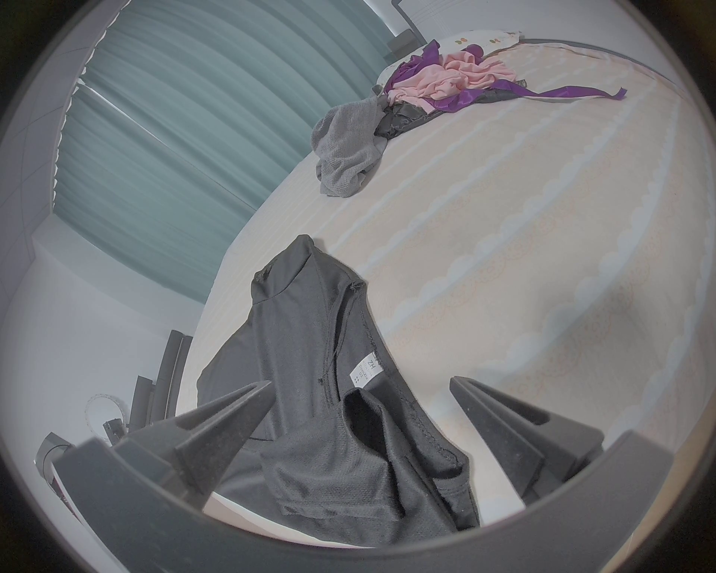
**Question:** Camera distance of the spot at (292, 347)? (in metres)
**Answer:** 0.230

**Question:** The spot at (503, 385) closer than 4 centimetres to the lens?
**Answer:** nope

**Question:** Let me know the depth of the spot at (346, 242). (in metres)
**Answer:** 0.263

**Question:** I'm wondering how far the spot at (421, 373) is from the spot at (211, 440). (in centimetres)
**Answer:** 12.8

